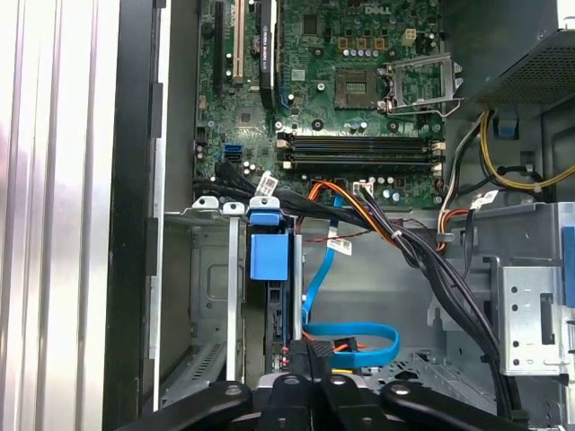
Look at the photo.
* **sensor-to-disk located at [276, 314] distance:** 0.208 m
* **the spot at [344, 377] z-depth:** 0.121 m
* **closer: the spot at [437, 277] or the spot at [431, 357]:** The spot at [437, 277]
